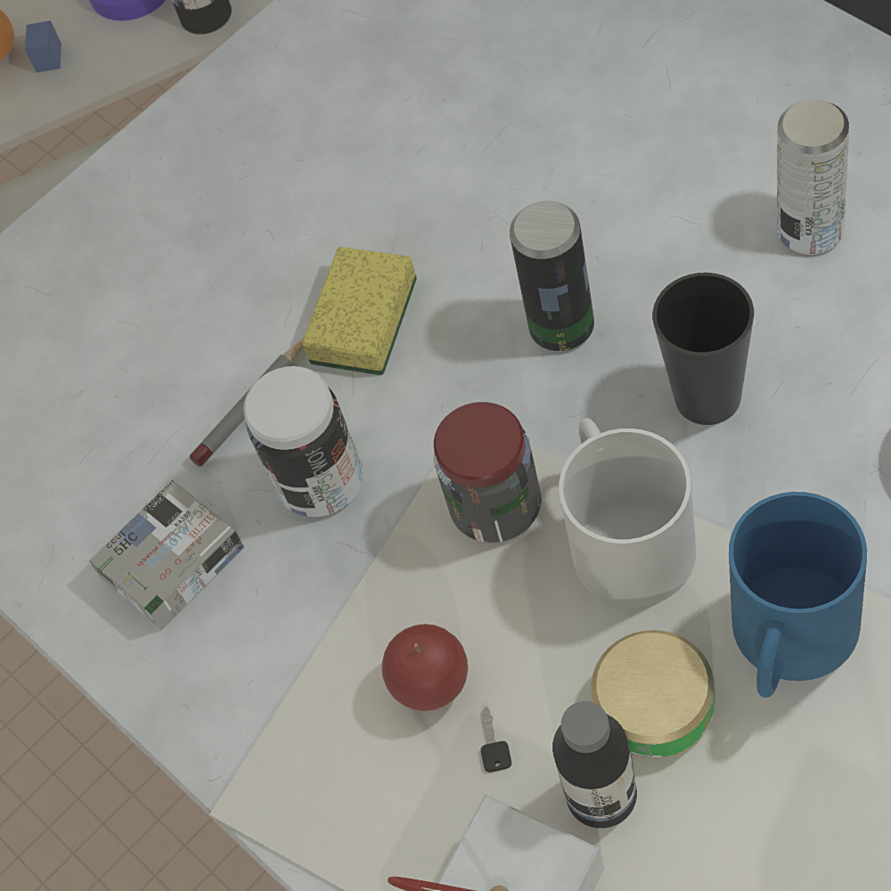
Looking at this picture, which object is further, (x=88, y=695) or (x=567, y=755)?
(x=88, y=695)

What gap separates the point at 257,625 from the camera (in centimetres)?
138.0

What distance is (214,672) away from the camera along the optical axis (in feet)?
4.48

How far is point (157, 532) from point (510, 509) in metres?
0.28

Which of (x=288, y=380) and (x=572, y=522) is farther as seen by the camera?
(x=288, y=380)

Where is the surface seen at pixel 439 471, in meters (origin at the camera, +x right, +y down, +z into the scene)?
(-0.004, 0.019, 1.326)

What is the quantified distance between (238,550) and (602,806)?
0.36 metres

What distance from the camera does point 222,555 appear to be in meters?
1.40

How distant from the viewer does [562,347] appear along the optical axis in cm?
145.3

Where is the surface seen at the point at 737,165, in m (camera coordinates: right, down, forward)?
(0.244, -0.234, 1.530)

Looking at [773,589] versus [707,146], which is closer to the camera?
[773,589]

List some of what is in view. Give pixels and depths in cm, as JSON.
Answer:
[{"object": "jar", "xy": [486, 472], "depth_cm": 129.8}]

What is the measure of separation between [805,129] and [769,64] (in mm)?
230

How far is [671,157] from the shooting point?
1.54 metres

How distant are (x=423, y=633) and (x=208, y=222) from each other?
0.48 m

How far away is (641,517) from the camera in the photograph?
4.489 ft

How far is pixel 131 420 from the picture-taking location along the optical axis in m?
1.49

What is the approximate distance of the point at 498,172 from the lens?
1565mm
